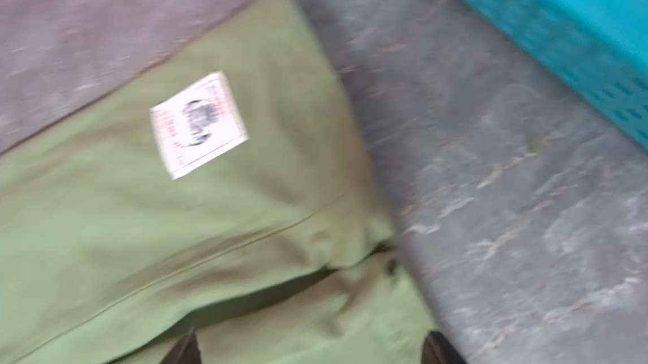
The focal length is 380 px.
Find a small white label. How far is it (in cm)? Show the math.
Pixel: (196, 121)
Opposite edges: (158, 146), (234, 103)
Size in the image = sqrt((234 - 158)^2 + (146 - 103)^2) = 87 px
Physical size: about 4.7 cm
Distance = focal length * physical size / size in the image = 380 * 4.7 / 87 = 20.5 cm
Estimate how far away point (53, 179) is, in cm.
22.5
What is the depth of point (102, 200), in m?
0.214
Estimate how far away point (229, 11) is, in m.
0.219
